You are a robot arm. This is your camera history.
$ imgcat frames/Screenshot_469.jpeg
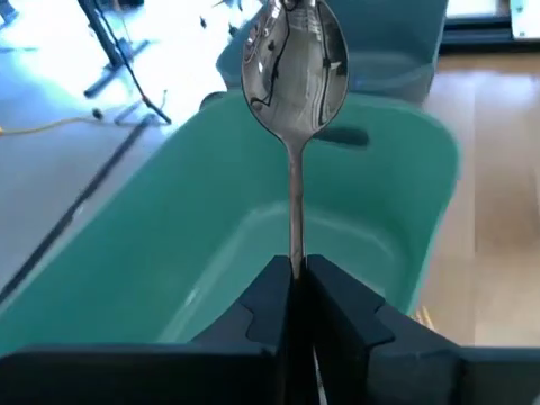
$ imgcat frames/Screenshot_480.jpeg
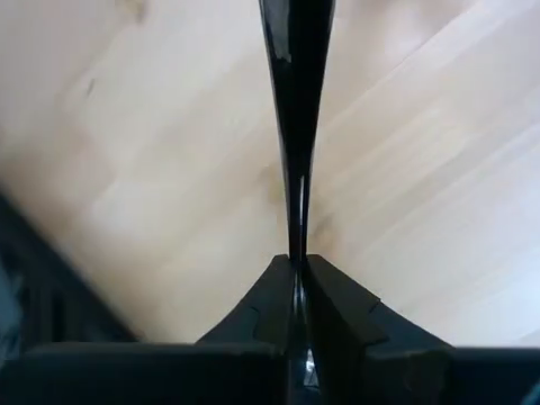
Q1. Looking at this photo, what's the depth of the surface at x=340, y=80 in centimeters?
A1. 14.8 cm

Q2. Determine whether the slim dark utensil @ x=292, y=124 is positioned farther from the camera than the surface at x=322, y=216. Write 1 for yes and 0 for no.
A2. 0

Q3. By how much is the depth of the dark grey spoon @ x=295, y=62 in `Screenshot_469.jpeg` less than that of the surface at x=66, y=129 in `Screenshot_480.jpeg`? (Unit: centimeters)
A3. 5.8 cm

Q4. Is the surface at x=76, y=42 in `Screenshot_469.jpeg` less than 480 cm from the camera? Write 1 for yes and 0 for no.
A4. 1

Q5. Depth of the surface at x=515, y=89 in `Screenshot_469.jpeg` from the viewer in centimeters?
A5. 38.9 cm

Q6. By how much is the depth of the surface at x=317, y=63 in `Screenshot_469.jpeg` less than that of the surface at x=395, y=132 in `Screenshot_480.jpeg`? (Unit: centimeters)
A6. 5.3 cm

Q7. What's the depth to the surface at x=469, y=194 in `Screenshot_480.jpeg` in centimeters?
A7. 16.0 cm

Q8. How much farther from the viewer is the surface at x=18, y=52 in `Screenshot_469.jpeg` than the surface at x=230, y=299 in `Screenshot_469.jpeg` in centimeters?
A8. 299.2 cm

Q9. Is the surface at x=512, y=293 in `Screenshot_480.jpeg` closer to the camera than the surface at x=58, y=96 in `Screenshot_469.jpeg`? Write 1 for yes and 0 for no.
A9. 1

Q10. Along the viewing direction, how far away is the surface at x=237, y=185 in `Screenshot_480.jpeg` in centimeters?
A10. 16.3 cm

